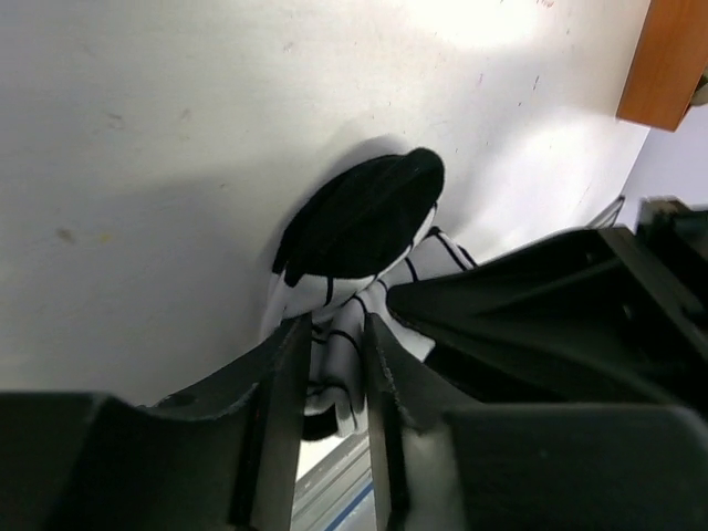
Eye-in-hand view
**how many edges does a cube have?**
a cube has 12 edges.

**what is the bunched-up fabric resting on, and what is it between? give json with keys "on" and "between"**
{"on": "white surface", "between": "gripper fingers"}

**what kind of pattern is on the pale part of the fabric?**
thin black stripes

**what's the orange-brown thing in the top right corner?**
it's a flat-sided block or box-like piece that looks like wood.

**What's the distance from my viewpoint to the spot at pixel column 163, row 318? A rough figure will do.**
about 11cm

